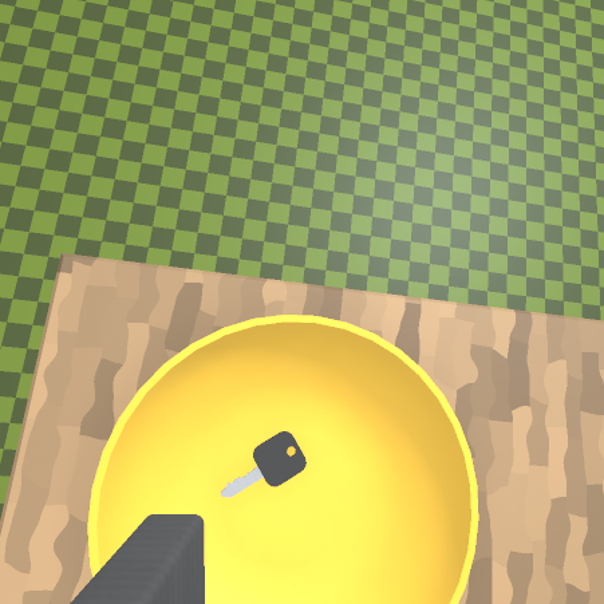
The bowl at column 350, row 494 sits 17.9 cm from the gripper's fingertips.
Straight-line range from the fingertips to the spot at column 292, row 470: 17.7 cm.
The gripper is lined up with the spot at column 587, row 351 once it moves 9.3 cm right and 0.5 cm up.
The along-axis distance from the fingertips to the spot at column 587, row 351 works out to 21.7 cm.
Measured along the approach axis, the fingertips are short of the key at column 271, row 464 by 16.3 cm.
